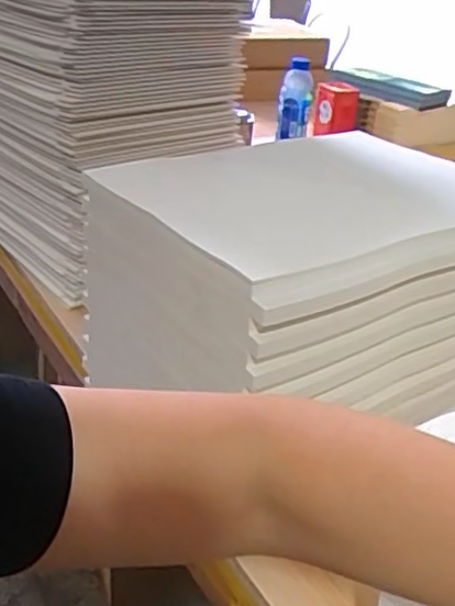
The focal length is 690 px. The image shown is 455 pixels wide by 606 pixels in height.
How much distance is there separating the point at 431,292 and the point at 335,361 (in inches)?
4.30

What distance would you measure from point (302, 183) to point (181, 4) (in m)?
0.313

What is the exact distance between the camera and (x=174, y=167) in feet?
2.190

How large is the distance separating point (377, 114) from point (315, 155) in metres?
0.810

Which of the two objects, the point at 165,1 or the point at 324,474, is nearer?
the point at 324,474

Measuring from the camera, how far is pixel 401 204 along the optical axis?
630 millimetres

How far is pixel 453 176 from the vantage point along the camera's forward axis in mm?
693

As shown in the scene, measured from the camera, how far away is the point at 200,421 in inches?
12.89

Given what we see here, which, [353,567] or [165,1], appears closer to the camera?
[353,567]

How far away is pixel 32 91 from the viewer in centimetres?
79.3

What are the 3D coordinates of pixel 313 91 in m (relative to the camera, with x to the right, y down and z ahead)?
(0.181, -0.444, 1.414)

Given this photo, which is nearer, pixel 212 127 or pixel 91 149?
pixel 91 149

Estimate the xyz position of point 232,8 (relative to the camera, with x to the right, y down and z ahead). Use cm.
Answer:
(0.6, -37.8, 85.6)

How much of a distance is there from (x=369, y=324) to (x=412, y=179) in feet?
0.679

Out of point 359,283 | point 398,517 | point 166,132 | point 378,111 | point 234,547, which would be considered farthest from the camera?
point 378,111

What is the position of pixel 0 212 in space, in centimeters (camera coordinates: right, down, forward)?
(-33.2, -13.3, 99.3)

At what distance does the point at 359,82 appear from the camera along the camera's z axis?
155.2cm

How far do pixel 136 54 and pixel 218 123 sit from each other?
16.3 cm

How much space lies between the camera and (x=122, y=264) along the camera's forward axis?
24.43 inches

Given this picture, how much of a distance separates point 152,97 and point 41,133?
0.468 ft

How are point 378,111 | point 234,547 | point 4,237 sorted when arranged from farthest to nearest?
point 378,111, point 4,237, point 234,547

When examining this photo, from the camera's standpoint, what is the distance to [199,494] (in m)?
0.313

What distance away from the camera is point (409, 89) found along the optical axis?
4.885ft
